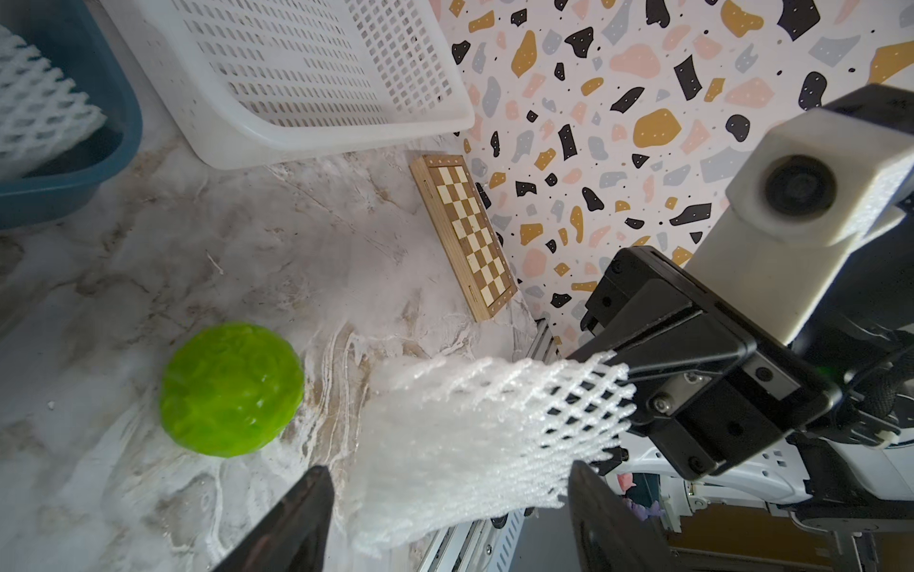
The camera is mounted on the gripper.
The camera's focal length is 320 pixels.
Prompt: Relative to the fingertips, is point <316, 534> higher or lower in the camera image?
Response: Lower.

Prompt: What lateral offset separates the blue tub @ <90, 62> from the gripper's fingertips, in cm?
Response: Left by 18.0 centimetres.

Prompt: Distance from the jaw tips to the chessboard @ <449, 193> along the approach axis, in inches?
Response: 16.5 inches.

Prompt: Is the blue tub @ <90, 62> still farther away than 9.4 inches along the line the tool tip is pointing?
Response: Nope.

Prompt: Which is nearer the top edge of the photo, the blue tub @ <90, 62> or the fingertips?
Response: The blue tub @ <90, 62>.

